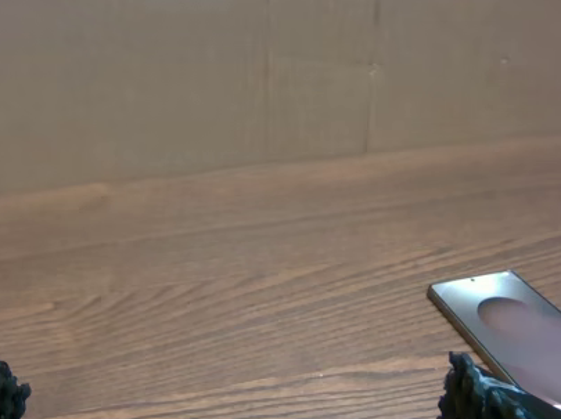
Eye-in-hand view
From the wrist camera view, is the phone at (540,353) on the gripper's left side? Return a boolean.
False
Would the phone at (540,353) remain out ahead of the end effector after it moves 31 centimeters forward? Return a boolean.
False
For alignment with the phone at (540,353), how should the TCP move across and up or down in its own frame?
21.1 centimeters to the right / 14.3 centimeters down
